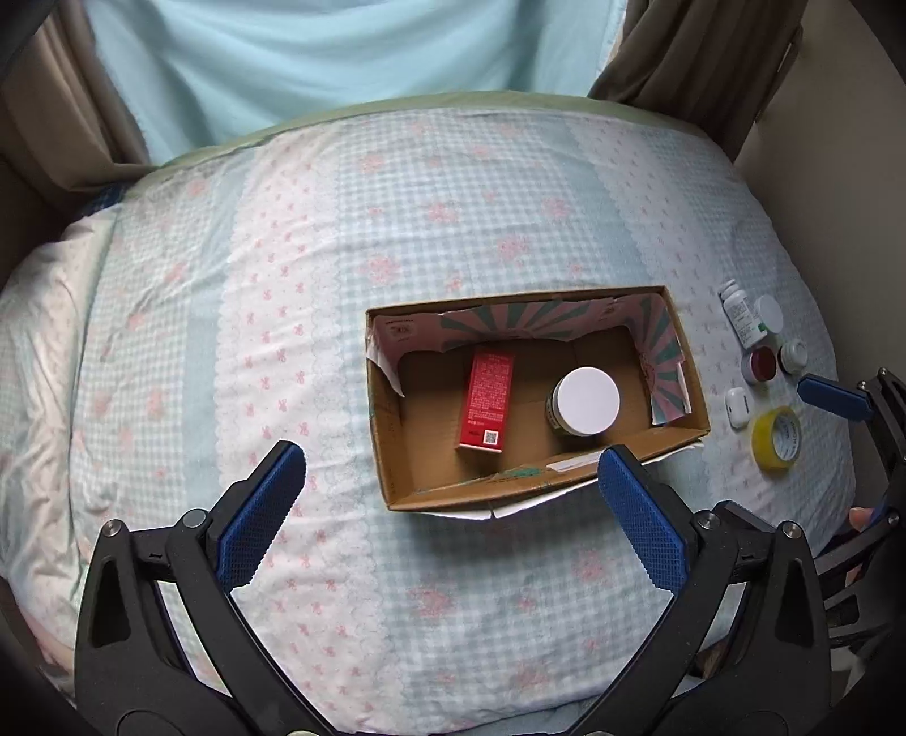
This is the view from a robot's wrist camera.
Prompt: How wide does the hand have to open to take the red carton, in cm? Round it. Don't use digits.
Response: Four centimetres

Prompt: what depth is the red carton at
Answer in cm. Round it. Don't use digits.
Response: Thirty-three centimetres

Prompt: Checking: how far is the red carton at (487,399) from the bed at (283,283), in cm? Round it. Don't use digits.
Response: Thirty centimetres

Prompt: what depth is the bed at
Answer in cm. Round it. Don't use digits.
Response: Forty-one centimetres

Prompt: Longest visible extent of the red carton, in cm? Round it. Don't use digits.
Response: Ten centimetres

